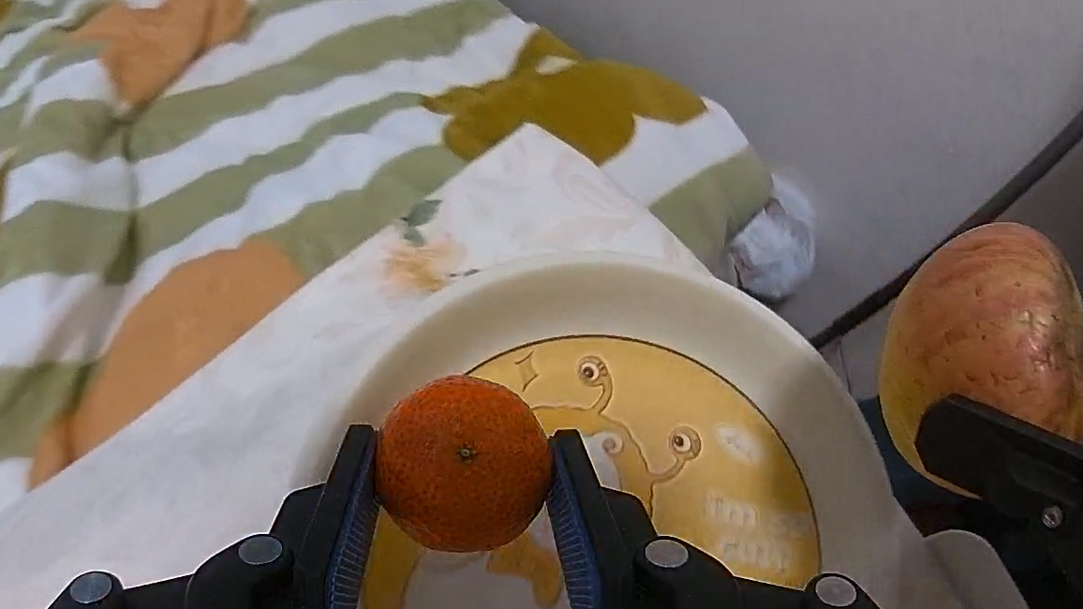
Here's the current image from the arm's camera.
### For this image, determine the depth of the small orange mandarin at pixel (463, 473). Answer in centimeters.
about 9.7 centimeters

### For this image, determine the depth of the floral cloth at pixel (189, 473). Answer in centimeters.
about 17.2 centimeters

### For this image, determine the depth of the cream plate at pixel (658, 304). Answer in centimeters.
about 20.1 centimeters

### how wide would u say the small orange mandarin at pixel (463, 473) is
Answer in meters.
about 0.033 meters

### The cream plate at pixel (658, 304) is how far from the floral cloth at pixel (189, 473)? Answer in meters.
about 0.174 meters

